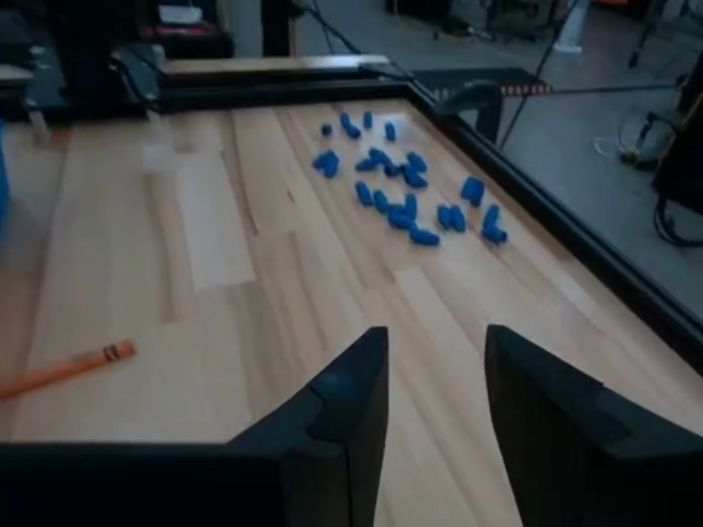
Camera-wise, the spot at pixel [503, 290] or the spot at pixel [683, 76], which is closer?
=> spot at pixel [503, 290]
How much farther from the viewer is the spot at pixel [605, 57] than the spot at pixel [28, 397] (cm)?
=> 347.2
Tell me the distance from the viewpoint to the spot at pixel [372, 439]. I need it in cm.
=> 7.9
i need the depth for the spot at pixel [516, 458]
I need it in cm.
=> 8.3
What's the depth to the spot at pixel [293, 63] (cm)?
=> 67.9
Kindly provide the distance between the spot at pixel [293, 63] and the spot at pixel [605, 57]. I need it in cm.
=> 400.7
